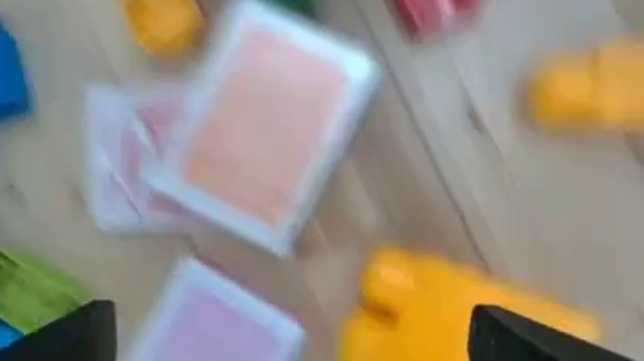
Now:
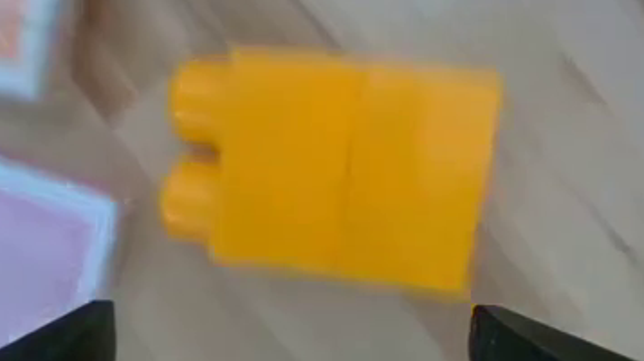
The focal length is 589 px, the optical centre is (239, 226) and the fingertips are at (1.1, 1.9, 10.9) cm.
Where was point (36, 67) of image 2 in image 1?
[288, 235]
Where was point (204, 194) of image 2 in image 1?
[378, 344]
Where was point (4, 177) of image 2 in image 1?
[225, 291]
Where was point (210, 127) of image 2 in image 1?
[395, 302]
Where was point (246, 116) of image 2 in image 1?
[425, 304]
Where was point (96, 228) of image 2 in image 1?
[283, 343]
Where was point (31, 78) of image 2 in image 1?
[282, 241]
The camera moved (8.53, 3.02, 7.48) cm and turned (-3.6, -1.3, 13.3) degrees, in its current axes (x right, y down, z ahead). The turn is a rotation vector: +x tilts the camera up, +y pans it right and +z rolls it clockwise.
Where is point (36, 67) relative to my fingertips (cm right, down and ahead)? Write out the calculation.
Match in image 1: (288, 235)
Lens distortion: small
With the camera's turn undone = (288, 235) rotated by (3.6, 1.3, -13.3) degrees = (298, 185)
Parallax in x = 298 − 36 = 262 px
Pixels from centre = 298 − 239 = 59 px
Depth = (focal length × move right − pixels from centre × move ahead) / parallax = (589 × 8.53 − 59 × 7.48) / 262 = (5024.17 − 441.32) / 262 = 4582.85 / 262 = 17.5 cm
Right of the camera = (x − centre x) × depth / focal length = (36 − 239) × 17.5 / 589 = -6.0 cm
Down from the camera = (y − centre y) × depth / focal length = (67 − 226) × 17.5 / 589 = -4.7 cm
From the fingertips = (right, down, depth) − fingertips = (-6.0, -4.7, 17.5) − (1.1, 1.9, 10.9) = (-7.1, -6.6, 6.6) cm
Is that point where the fingertips would close? no
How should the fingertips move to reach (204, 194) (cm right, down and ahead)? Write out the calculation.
Match in image 1: (378, 344)
Lens distortion: small
With the camera's turn undone = (378, 344) rotated by (3.6, 1.3, -13.3) degrees = (410, 270)
Parallax in x = 410 − 204 = 206 px
Pixels from centre = 410 − 239 = 171 px
Depth = (focal length × move right − pixels from centre × move ahead) / parallax = (589 × 8.53 − 171 × 7.48) / 206 = (5024.17 − 1279.08) / 206 = 3745.09 / 206 = 18.2 cm
Right of the camera = (x − centre x) × depth / focal length = (204 − 239) × 18.2 / 589 = -1.1 cm
Down from the camera = (y − centre y) × depth / focal length = (194 − 226) × 18.2 / 589 = -1.0 cm
From the fingertips = (right, down, depth) − fingertips = (-1.1, -1.0, 18.2) − (1.1, 1.9, 10.9) = (-2.2, -2.9, 7.3) cm
Is that point where the fingertips would close? no
